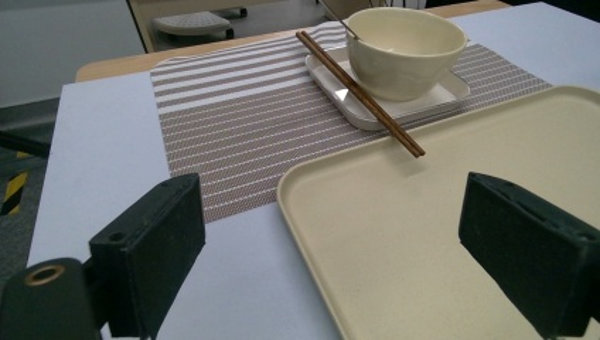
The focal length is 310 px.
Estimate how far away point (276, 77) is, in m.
0.372
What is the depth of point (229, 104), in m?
0.332
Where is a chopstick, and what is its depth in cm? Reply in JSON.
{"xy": [391, 123], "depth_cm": 27.3}
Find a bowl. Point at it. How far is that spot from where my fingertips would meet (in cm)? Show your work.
Where the fingertips would meet: pixel (326, 190), depth ~ 11.4 cm
Bowl: pixel (419, 31), depth ~ 35.0 cm
Ahead = object depth - fingertip depth = 35.0 - 11.4 = 23.6 cm
Right of the fingertips ~ 12.7 cm
Down from the fingertips ~ -16.6 cm
Straight-line distance = sqrt(ahead**2 + right**2 + down**2) = sqrt(23.6**2 + 12.7**2 + (-16.6)**2) = 31.5 cm
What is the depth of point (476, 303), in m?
0.187
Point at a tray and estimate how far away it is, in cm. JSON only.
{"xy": [370, 200], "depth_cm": 24.0}
